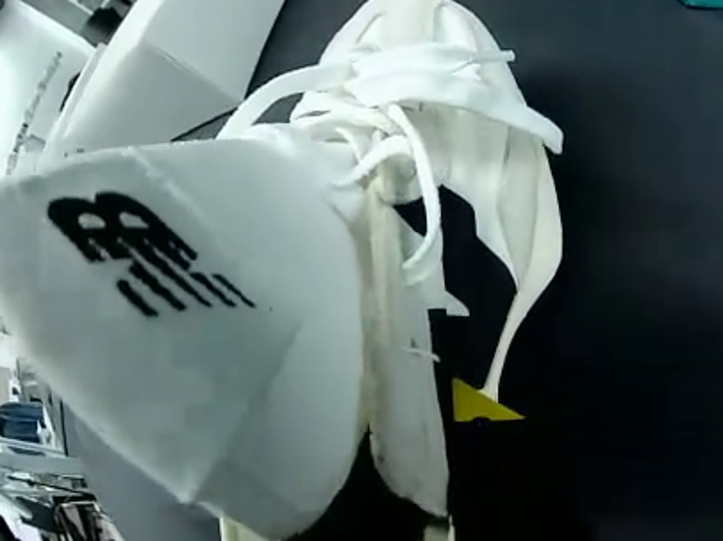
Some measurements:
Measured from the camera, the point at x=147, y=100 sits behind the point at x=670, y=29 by 20.9 cm.
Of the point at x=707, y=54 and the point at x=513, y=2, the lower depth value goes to the point at x=707, y=54.
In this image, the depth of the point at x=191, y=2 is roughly 27.0 cm.
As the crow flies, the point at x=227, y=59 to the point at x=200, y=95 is 4.6 cm.
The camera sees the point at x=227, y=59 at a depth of 32.6 cm.
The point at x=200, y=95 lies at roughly 33.9 cm from the camera.
